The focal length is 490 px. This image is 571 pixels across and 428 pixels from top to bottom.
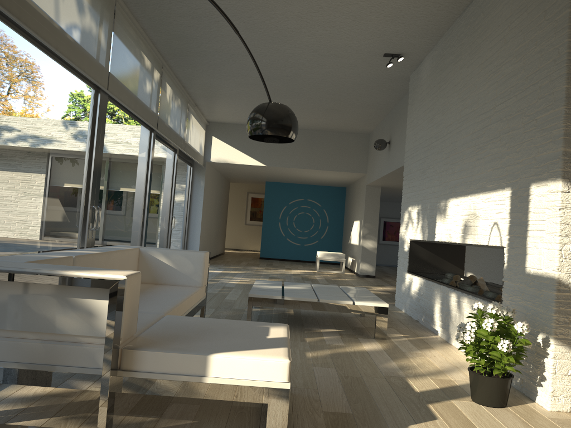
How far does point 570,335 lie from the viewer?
2.74 meters

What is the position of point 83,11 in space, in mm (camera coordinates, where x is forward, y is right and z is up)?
(4111, -1681, 1628)

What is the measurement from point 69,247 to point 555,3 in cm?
410

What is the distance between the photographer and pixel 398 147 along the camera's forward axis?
301 inches

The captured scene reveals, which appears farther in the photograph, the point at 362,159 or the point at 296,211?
the point at 296,211

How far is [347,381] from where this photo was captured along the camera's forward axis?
2.99 m

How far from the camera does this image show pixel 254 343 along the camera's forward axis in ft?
7.22

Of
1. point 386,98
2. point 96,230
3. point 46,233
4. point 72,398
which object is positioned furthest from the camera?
point 386,98

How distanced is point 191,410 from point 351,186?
10944mm

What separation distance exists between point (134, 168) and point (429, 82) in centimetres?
362

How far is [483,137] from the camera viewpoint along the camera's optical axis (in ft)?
12.8

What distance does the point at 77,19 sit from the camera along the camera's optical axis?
4007mm

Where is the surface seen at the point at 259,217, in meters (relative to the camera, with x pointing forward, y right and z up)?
(17.75, -0.93, -0.36)

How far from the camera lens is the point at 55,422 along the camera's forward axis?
209 cm

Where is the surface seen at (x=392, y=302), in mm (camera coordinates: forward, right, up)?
(6789, 1466, -1301)

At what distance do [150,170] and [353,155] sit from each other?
16.9ft

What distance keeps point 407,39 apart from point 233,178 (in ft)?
29.5

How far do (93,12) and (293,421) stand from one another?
3786 mm

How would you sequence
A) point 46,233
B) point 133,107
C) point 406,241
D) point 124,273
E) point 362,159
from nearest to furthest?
point 124,273, point 46,233, point 133,107, point 406,241, point 362,159

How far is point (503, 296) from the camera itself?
3364 mm

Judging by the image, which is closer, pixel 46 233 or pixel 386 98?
pixel 46 233

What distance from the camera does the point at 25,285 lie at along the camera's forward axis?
198 cm
